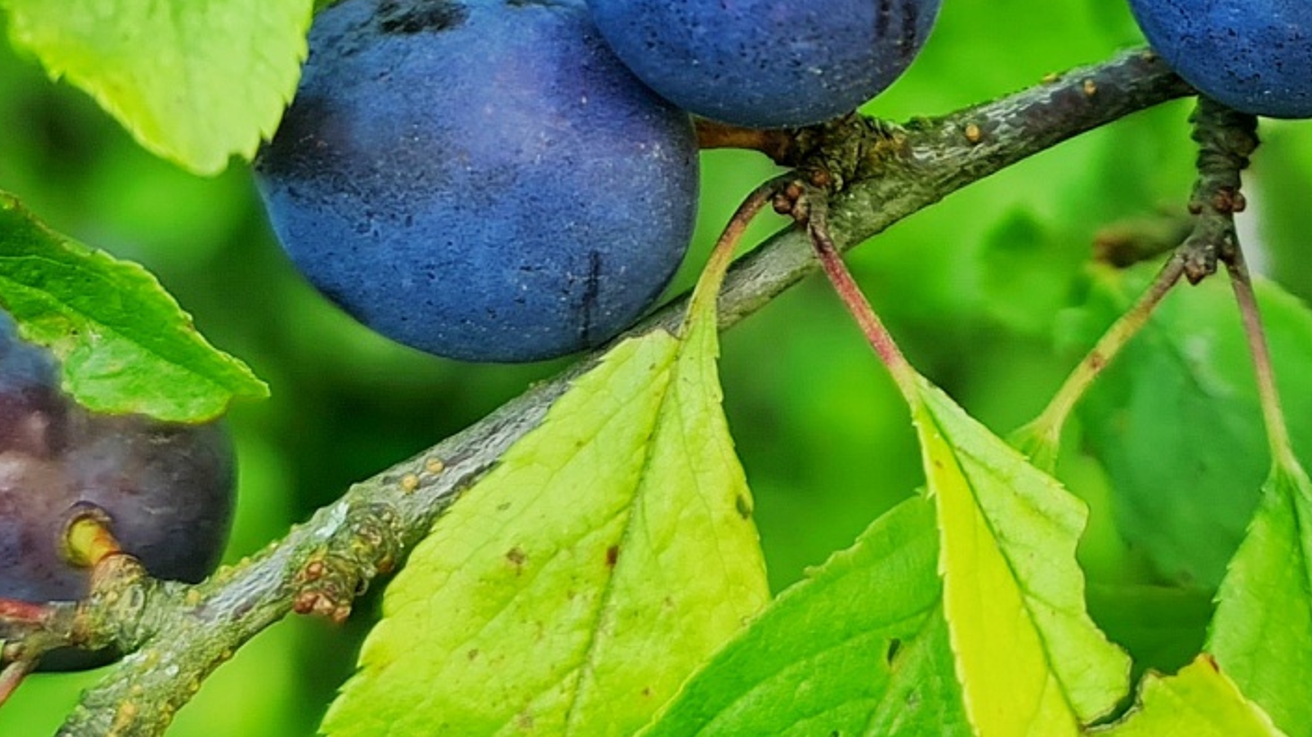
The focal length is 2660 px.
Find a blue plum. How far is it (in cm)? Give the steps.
Pixel: (477, 164)
Edges: (309, 36), (657, 294)
Apparent size = √((657 - 309)² + (294 - 36)²) = 433 px
True size ≈ 1.8 cm
Distance = focal length · true size / apparent size = 2660 · 1.8 / 433 = 11.1 cm
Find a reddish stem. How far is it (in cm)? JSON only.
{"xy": [1262, 361], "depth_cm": 11.7}
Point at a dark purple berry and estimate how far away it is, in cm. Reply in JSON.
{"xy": [19, 466], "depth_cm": 11.8}
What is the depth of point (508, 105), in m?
0.109
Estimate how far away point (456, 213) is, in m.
0.109
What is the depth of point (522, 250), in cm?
10.9
